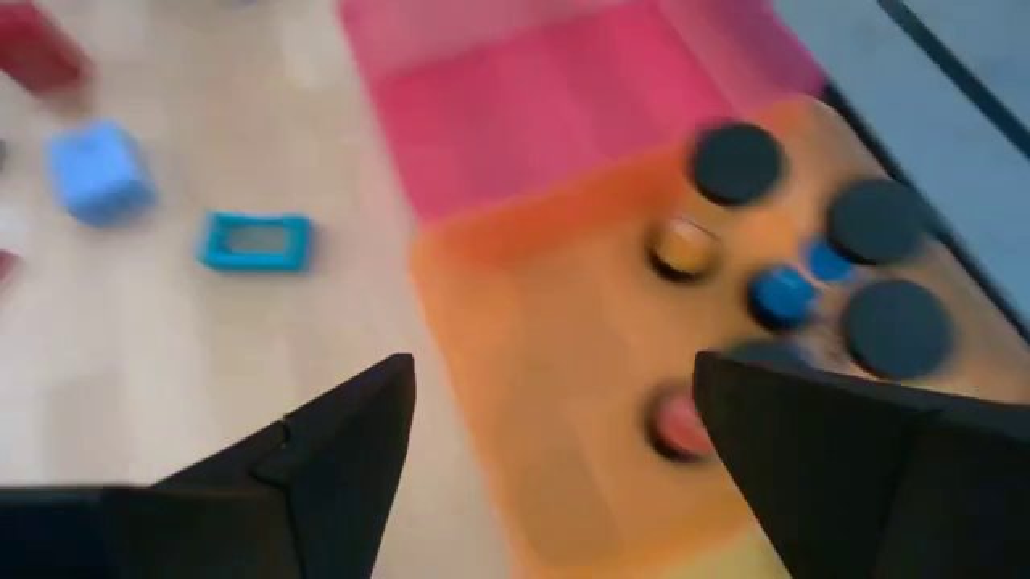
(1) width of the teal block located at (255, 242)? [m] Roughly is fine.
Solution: Approx. 0.04 m.
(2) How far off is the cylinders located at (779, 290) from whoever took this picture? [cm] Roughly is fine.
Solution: Approx. 30 cm.
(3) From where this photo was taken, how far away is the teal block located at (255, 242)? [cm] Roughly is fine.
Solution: Approx. 33 cm.
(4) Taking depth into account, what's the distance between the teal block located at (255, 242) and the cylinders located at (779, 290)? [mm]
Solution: Approx. 319 mm.
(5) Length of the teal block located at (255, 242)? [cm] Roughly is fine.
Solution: Approx. 7 cm.
